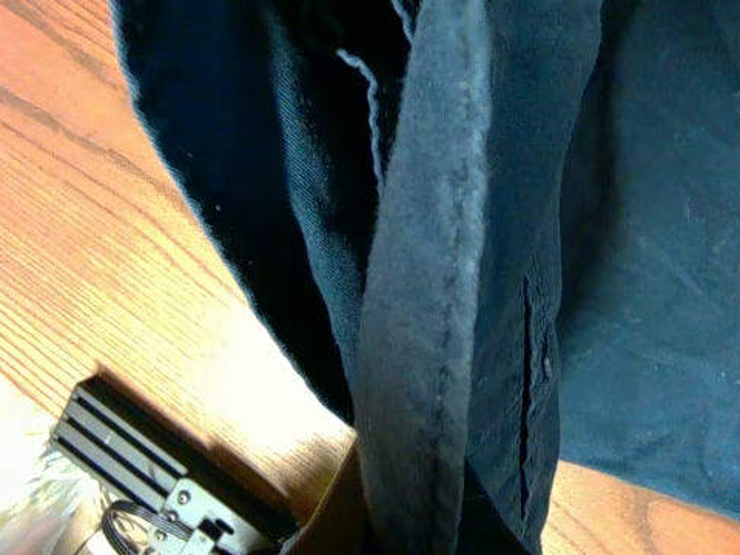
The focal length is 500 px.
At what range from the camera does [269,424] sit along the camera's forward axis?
0.359 m

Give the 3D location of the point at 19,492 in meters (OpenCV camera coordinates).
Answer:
(-0.706, 0.435, 1.056)

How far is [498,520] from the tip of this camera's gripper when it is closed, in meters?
0.035

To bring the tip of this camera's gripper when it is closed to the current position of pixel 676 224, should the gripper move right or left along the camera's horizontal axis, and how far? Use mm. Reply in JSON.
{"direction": "right", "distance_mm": 163}

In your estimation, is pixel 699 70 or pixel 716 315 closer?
pixel 699 70

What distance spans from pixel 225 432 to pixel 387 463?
33.1cm

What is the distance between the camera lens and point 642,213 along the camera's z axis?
0.877 feet

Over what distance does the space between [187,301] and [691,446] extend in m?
0.338

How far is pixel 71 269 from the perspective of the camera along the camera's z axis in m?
0.383

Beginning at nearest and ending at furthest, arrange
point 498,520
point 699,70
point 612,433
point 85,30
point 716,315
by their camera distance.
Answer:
point 498,520, point 699,70, point 716,315, point 612,433, point 85,30

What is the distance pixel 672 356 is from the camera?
27.8 cm

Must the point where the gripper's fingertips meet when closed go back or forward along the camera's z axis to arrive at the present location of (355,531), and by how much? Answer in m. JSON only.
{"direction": "back", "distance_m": 0.034}

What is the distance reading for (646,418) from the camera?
0.287m

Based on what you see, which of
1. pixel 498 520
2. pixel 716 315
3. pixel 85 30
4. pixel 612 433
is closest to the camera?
pixel 498 520

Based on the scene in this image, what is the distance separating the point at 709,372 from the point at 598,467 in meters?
0.087

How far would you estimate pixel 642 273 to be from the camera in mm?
275

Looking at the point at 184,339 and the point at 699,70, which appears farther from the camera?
the point at 184,339

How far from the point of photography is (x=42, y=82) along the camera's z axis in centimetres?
36.2

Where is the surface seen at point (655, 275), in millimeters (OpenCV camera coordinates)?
(163, -1, 273)

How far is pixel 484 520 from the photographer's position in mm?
62

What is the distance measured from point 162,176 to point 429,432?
0.331m

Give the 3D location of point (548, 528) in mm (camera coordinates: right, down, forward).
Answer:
(117, 164, 317)

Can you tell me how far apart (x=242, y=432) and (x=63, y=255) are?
0.186 metres

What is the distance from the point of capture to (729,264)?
0.845ft

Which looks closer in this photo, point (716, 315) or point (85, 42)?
point (716, 315)

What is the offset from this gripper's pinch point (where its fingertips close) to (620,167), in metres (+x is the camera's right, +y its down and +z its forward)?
(0.131, -0.094, 0.168)

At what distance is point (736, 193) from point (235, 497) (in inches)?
14.52
